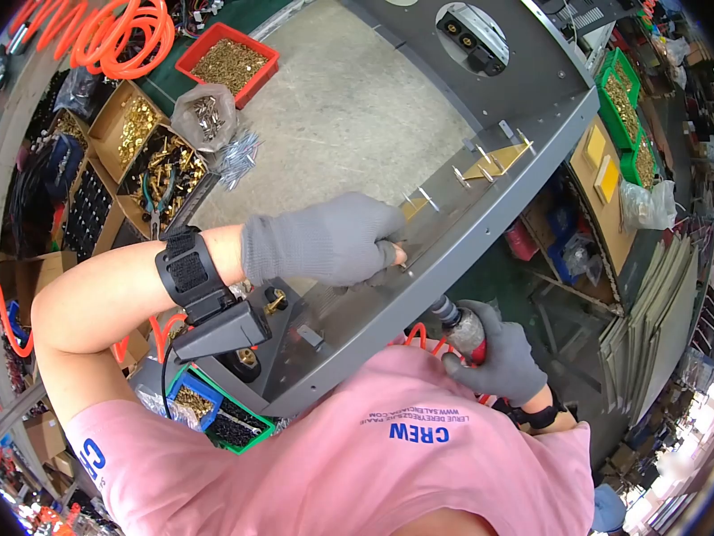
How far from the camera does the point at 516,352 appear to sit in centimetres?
24.8

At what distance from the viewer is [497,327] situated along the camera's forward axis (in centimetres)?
25.4

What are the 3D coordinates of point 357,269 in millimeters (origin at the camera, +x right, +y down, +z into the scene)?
(0, 1, 186)

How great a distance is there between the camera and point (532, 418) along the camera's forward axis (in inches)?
9.90

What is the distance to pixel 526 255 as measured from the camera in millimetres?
1190

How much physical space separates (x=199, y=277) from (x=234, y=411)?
490 mm

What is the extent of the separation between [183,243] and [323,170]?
384mm

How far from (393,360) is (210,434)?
20.14 inches

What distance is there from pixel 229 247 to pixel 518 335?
11.48 inches

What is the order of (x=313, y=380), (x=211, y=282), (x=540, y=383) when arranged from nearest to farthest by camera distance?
(x=211, y=282)
(x=313, y=380)
(x=540, y=383)

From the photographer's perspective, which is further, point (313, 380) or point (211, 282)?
point (313, 380)

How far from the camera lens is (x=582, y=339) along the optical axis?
5.772ft

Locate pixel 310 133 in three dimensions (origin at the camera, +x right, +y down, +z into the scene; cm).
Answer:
(-8.7, -24.9, 46.0)

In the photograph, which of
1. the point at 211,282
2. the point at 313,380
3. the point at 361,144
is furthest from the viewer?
the point at 361,144

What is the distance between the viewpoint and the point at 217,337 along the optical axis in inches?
6.19

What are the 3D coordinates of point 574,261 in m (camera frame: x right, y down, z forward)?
(0.984, -0.026, 0.954)

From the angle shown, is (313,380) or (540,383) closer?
(313,380)

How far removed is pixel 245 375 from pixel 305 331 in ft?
0.261

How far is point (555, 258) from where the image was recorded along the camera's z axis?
102.9 cm

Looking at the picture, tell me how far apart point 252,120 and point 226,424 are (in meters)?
0.657

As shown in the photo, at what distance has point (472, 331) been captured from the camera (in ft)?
0.832

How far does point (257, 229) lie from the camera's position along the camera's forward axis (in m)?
0.158
